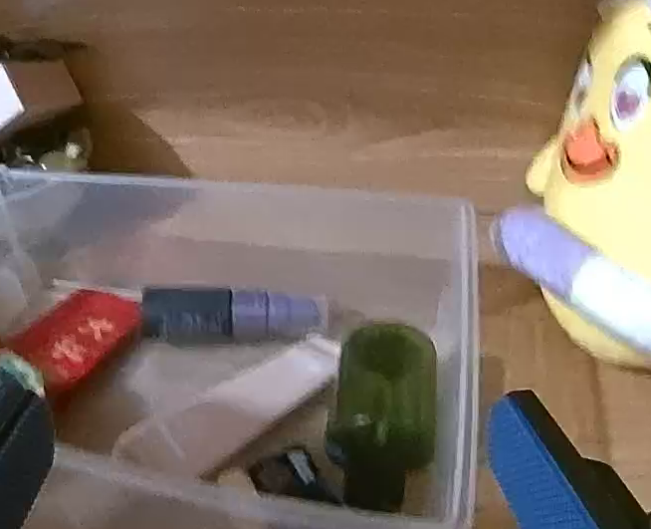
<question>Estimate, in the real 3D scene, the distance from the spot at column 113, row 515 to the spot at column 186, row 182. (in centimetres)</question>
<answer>Best guess: 15.9cm.</answer>
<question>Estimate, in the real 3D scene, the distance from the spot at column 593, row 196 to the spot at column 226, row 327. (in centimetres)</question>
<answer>Best guess: 17.4cm.</answer>
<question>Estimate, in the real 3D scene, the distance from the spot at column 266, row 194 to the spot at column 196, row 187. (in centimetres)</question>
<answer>Best guess: 3.3cm.</answer>
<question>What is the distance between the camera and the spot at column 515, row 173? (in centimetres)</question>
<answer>Approximately 37.2cm.</answer>
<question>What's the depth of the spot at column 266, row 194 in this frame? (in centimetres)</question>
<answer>It's 27.8cm away.</answer>
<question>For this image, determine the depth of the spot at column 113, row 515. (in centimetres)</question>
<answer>Its depth is about 18.0cm.</answer>
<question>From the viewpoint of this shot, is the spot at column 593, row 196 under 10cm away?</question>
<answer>no</answer>
